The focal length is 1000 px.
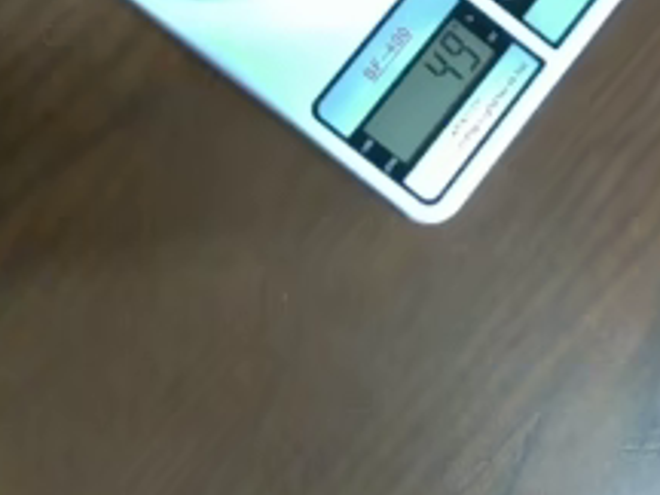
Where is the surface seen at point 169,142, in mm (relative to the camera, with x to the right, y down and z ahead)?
(-58, -39, 374)

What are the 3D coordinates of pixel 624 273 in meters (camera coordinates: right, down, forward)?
(0.108, 0.010, 0.355)

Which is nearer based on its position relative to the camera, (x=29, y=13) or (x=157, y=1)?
(x=157, y=1)

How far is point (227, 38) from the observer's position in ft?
1.158

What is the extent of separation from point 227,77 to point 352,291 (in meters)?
0.093

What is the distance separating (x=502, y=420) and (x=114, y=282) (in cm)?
14.7

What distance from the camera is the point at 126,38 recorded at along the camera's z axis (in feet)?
1.247

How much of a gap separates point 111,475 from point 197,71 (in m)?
0.148

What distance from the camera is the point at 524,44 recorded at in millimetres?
350

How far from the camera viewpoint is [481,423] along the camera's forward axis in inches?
13.92

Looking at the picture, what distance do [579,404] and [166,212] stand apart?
0.164 metres

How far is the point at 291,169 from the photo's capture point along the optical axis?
0.369m

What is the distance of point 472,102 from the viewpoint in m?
0.348

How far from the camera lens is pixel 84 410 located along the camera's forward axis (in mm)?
366

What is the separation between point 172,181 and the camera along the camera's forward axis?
37.3 cm

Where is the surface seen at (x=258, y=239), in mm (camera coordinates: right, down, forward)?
(-25, -3, 368)

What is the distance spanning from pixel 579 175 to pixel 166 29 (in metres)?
0.164

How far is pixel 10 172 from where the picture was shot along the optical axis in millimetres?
378

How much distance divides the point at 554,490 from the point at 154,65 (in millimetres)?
213
